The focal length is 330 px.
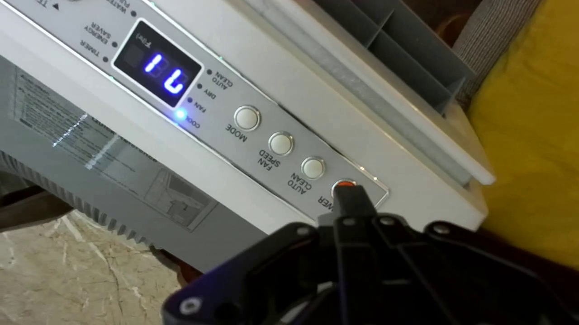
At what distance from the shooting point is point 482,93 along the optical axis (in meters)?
0.479

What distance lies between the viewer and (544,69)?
1.404ft

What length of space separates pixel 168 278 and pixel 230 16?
0.565 metres

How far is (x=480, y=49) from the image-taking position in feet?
1.639

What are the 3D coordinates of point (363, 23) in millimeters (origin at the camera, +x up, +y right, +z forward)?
(103, 52, 241)

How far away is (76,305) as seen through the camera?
670 millimetres

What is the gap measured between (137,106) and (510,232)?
59.2 centimetres

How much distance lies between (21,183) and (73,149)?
1.206 meters

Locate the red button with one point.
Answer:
[345, 183]

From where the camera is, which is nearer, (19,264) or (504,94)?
(504,94)

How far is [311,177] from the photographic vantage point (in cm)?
20.9

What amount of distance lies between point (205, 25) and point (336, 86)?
82 mm

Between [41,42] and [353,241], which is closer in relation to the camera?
[353,241]

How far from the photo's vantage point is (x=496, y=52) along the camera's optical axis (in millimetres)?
489

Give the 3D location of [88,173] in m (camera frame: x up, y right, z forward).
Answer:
(-0.007, -0.159, 0.260)

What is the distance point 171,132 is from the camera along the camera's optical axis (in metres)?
0.198

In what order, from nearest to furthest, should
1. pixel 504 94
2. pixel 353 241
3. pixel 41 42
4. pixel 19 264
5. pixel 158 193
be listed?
pixel 353 241
pixel 41 42
pixel 158 193
pixel 504 94
pixel 19 264

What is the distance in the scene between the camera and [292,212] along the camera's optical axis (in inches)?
8.53
